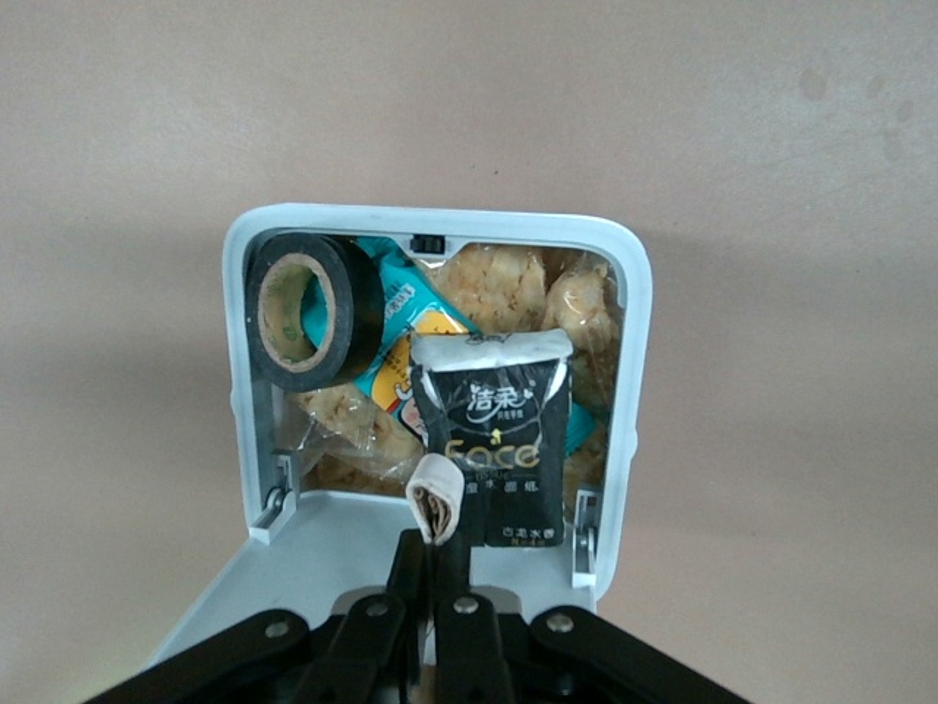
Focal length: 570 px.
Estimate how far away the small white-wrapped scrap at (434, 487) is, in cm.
16.8
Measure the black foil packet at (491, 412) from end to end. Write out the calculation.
Real size ≈ 7.4 cm
Endpoints: (491, 336), (491, 544)
Size in the image = 544 - 336 = 208 px
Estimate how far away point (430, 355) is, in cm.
18.2
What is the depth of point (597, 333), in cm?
21.3
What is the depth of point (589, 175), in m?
0.29
